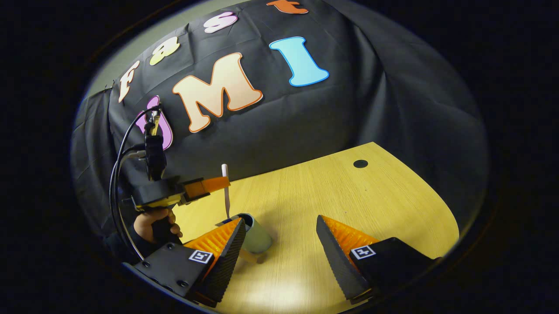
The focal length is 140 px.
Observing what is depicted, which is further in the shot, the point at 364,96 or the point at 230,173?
the point at 230,173

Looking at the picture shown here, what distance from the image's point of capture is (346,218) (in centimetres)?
27.2

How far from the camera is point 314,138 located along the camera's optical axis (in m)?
0.56

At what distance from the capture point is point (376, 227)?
0.21m

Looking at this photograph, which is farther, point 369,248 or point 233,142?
point 233,142

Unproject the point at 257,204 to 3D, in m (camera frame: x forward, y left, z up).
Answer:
(0.448, 0.075, -0.168)

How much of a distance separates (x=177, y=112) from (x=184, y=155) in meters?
0.25

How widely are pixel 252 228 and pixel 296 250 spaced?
0.12m

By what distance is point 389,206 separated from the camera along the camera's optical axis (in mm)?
237

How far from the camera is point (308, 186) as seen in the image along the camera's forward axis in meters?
0.44

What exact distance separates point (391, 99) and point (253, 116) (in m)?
0.63

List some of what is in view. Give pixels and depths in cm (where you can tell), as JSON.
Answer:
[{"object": "toothbrush", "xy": [226, 194]}, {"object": "wooden desktop", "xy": [349, 196], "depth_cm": 33.0}, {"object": "black cable", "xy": [115, 174]}, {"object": "grey-green cup", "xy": [258, 237], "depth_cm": 24.1}]

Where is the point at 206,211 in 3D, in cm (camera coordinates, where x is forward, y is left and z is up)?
(49.2, 30.6, -24.0)

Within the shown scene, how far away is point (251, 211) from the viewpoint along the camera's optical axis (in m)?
0.42

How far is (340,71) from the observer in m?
0.41

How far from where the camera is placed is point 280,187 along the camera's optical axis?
497mm

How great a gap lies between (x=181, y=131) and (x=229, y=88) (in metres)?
0.33

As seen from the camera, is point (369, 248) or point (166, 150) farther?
point (166, 150)
